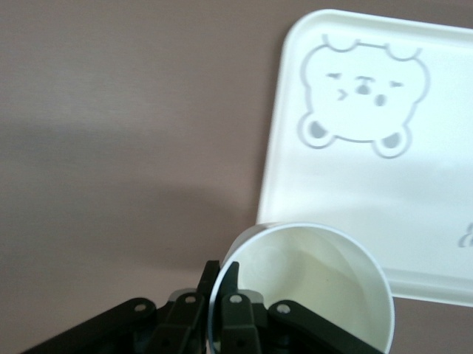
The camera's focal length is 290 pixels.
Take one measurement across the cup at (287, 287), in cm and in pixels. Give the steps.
Physical span ≈ 8.5 cm
Endpoints: (213, 287), (389, 287)
Span in pixels = 389 - 213 = 176 px
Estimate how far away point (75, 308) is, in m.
0.265
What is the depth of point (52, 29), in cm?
22.9
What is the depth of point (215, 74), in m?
0.233
